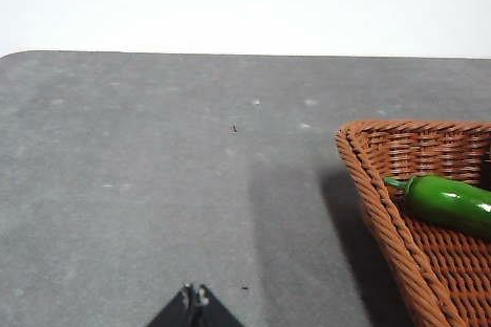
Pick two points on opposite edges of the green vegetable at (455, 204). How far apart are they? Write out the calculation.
True size ≈ 3.1 cm
Edges: (448, 227), (462, 183)
Apparent size = √((462 - 448)² + (227 - 183)²) = 46 px
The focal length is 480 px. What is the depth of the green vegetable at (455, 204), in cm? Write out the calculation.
Depth = focal length · true size / apparent size = 480 · 3.1 / 46 = 32.3 cm
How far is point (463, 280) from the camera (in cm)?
29.1
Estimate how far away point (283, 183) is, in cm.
41.0
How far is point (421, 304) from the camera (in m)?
0.211
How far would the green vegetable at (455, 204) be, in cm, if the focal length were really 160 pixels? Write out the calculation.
Depth = focal length · true size / apparent size = 160 · 3.1 / 46 = 10.8 cm
